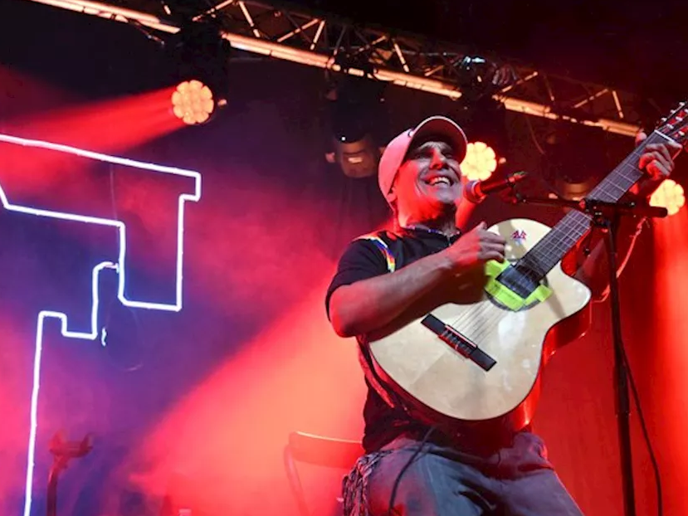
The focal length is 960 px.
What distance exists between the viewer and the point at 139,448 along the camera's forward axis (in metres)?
5.83

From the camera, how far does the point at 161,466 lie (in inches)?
230

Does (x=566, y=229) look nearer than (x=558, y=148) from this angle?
Yes

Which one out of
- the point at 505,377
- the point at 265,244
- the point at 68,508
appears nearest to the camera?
the point at 505,377

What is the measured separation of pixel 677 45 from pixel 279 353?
391 centimetres

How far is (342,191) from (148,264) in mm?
1619

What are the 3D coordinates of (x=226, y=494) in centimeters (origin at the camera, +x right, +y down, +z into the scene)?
(-74, 148, 600)

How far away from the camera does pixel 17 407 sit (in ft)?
18.2

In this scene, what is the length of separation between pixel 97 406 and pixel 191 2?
8.57ft

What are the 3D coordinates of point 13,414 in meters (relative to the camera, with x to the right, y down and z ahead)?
(-1.91, 0.91, 5.52)

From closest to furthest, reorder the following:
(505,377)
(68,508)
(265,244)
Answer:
1. (505,377)
2. (68,508)
3. (265,244)

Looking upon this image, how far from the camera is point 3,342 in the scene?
18.4 ft

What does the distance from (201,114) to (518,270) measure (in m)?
3.15

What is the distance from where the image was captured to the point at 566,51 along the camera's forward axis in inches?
296

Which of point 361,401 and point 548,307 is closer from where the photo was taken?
point 548,307

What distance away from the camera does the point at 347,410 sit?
6.67m

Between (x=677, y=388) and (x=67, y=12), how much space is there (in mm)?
5413

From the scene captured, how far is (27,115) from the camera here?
6.07m

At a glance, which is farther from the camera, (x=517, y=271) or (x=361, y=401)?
(x=361, y=401)

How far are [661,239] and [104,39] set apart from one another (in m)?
4.79

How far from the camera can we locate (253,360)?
6396 mm

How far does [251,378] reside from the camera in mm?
6352

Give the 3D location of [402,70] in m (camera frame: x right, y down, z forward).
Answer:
(0.42, -1.36, 7.03)
